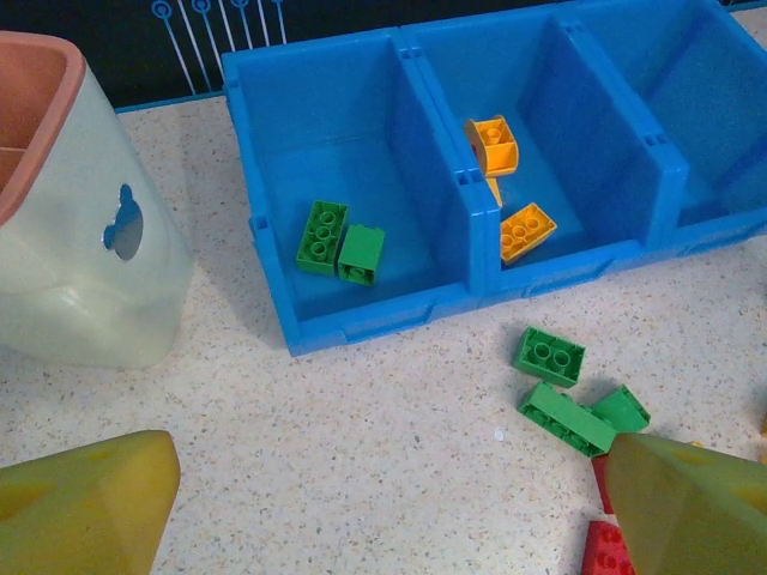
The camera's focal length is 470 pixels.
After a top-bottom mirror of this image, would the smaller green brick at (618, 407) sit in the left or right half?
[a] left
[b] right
[b] right

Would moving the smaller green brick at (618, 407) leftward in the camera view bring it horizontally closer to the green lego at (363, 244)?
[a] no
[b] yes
[b] yes

